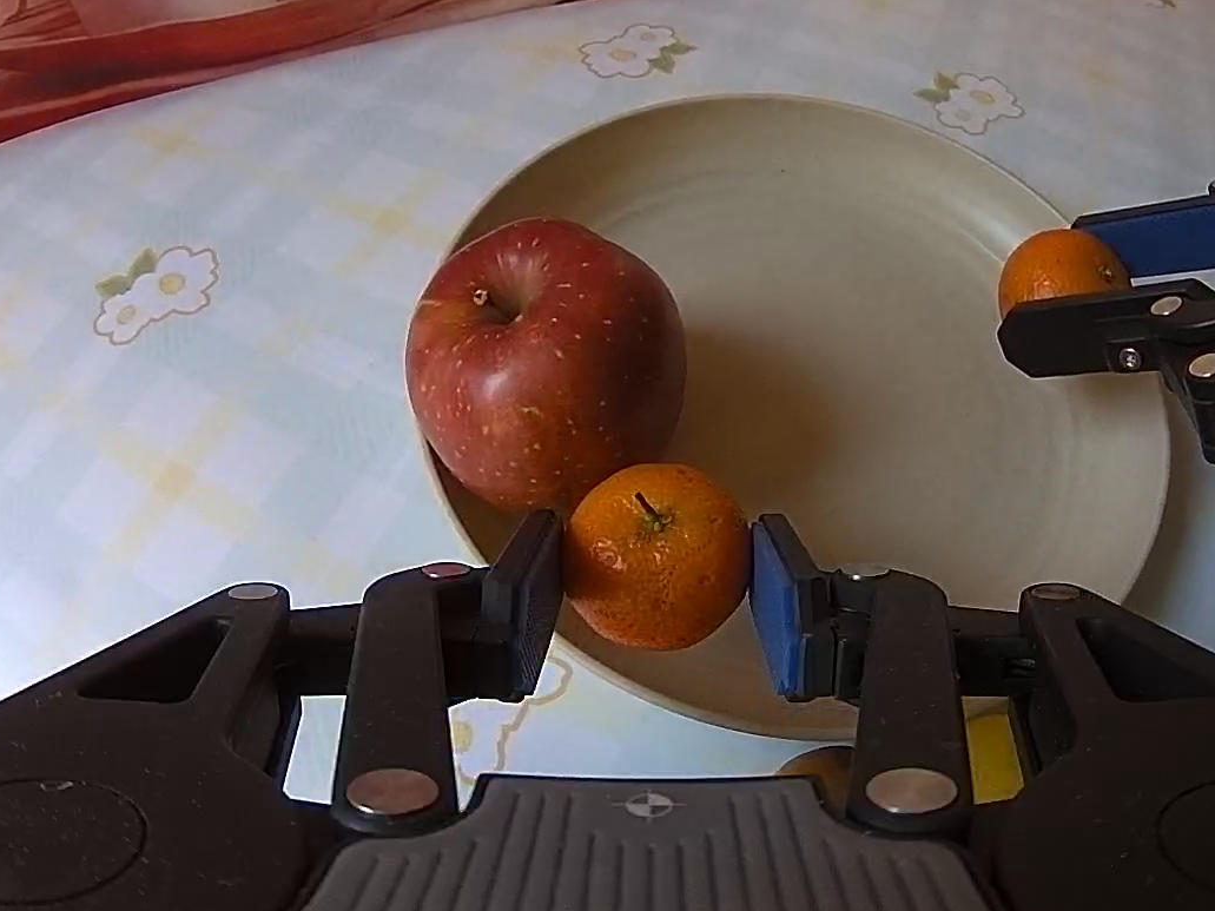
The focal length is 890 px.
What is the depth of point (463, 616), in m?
0.105
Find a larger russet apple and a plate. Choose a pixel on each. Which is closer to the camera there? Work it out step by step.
Larger russet apple: at (547, 348), depth ≈ 17.1 cm
Plate: at (829, 246), depth ≈ 26.3 cm
Compare the depths: 17.1 < 26.3
Closer to the camera: larger russet apple
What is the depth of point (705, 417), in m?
0.227
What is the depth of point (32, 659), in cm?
17.3
